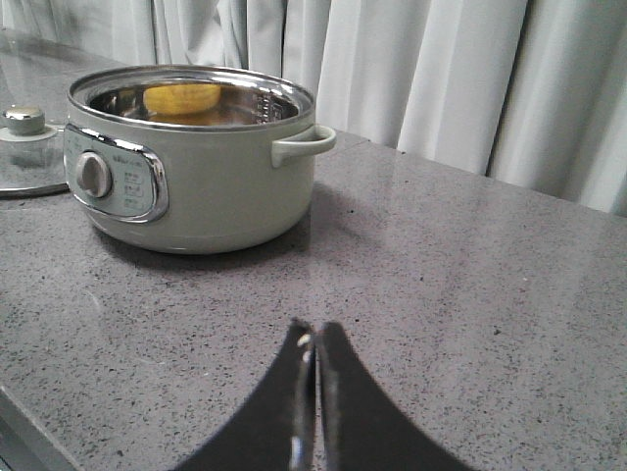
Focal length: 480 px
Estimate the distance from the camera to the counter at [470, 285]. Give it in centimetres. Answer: 46.4 centimeters.
